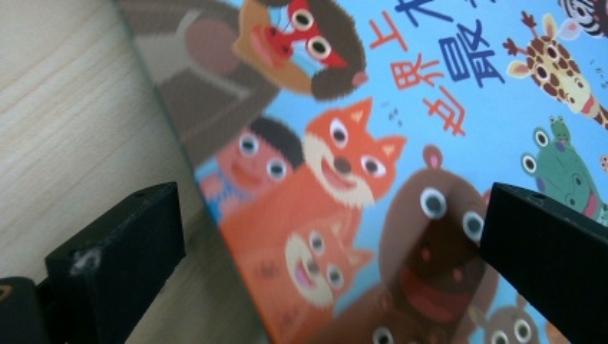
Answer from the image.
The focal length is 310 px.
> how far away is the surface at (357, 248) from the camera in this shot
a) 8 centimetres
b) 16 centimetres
a) 8 centimetres
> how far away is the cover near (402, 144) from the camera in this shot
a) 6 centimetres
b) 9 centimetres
b) 9 centimetres
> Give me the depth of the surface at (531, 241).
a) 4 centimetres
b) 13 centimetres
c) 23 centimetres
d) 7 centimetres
d) 7 centimetres
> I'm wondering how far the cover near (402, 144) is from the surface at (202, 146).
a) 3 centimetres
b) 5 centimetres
b) 5 centimetres
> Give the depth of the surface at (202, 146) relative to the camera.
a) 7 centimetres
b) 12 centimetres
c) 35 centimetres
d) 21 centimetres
a) 7 centimetres
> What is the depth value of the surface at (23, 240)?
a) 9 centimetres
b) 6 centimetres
a) 9 centimetres
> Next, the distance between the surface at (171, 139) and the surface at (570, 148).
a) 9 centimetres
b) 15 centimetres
b) 15 centimetres
